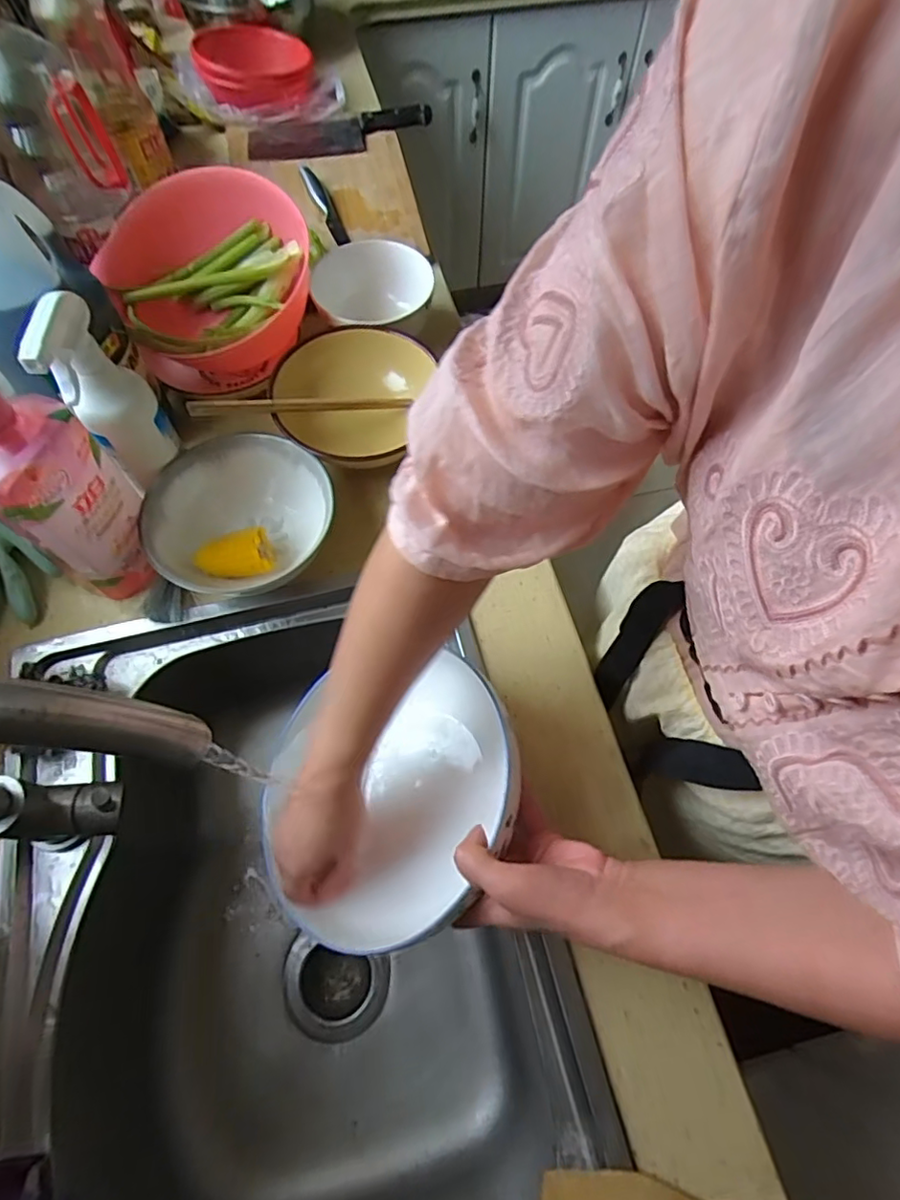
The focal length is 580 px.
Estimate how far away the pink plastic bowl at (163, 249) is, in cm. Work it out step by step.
Edges: (204, 166), (204, 397)
Physical span ≈ 25.9 cm
Apparent span = 397 - 166 = 231 px
Depth = focal length * physical span / apparent span = 580 * 25.9 / 231 = 65.0 cm
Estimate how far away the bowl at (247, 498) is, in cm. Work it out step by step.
Edges: (140, 515), (334, 514)
Physical span ≈ 19.1 cm
Apparent span = sqrt((334 - 140)^2 + (515 - 514)^2) = 194 px
Depth = focal length * physical span / apparent span = 580 * 19.1 / 194 = 57.1 cm
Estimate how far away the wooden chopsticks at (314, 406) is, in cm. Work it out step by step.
Edges: (186, 409), (414, 400)
Physical span ≈ 23.2 cm
Apparent span = sqrt((414 - 186)^2 + (409 - 400)^2) = 228 px
Depth = focal length * physical span / apparent span = 580 * 23.2 / 228 = 59.0 cm
